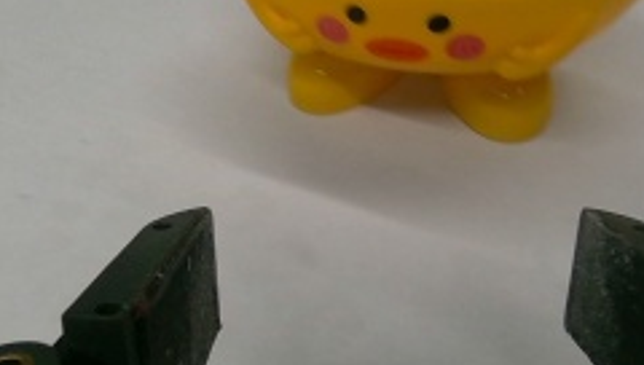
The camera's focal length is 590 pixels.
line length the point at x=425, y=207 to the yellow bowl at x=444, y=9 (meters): 0.057
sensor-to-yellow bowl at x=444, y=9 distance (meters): 0.140
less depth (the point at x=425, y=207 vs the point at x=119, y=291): point at x=119, y=291
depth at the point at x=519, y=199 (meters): 0.168
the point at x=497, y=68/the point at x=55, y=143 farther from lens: point at x=55, y=143
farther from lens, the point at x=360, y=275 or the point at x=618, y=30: point at x=618, y=30
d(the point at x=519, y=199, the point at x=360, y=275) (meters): 0.052
